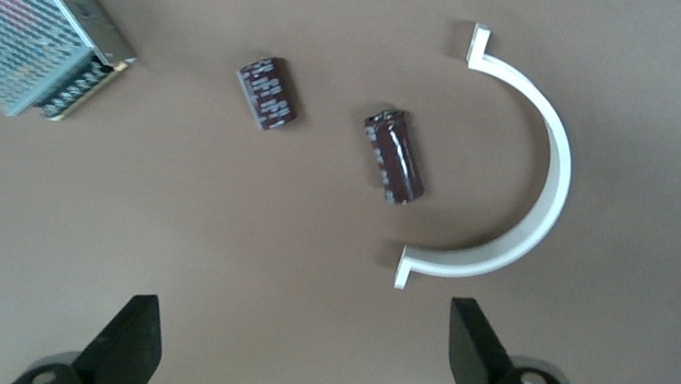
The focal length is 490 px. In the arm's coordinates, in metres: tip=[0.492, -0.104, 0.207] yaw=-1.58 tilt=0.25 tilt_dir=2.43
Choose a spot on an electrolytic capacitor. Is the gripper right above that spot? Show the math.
Electrolytic capacitor: pixel (386, 129)
Going straight down, the gripper lands at: (369, 141)
Offset right in the image ~ 0.015 m
Offset up in the image ~ 0.016 m
Image right, in the arm's axes = (cos(yaw), sin(yaw)) = (cos(-1.58), sin(-1.58)) = (-0.009, -1.000)
Image up, in the arm's axes = (-sin(yaw), cos(yaw)) = (1.000, -0.009)
Move = offset right * image right + offset up * image up = 0.015 * (-0.009, -1.000) + 0.016 * (1.000, -0.009) = (0.016, -0.015) m
Goal = tip + move = (0.492, -0.104) + (0.016, -0.015) = (0.508, -0.119) m
Distance to move = sqrt(0.016**2 + (-0.015)**2) = 0.022 m
Lined up (within 0.02 m)? 0.022 >= 0.02, so no
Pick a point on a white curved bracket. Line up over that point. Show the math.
White curved bracket: pixel (479, 260)
Going straight down, the gripper lands at: (369, 141)
Offset right in the image ~ 0.084 m
Offset up in the image ~ -0.082 m
Image right, in the arm's axes = (cos(yaw), sin(yaw)) = (cos(-1.58), sin(-1.58)) = (-0.009, -1.000)
Image up, in the arm's axes = (-sin(yaw), cos(yaw)) = (1.000, -0.009)
Move = offset right * image right + offset up * image up = 0.084 * (-0.009, -1.000) + (-0.082) * (1.000, -0.009) = (-0.083, -0.083) m
Goal = tip + move = (0.492, -0.104) + (-0.083, -0.083) = (0.409, -0.187) m
Distance to move = sqrt((-0.083)**2 + (-0.083)**2) = 0.117 m
Lined up already (within 0.02 m)? 0.117 >= 0.02, so no
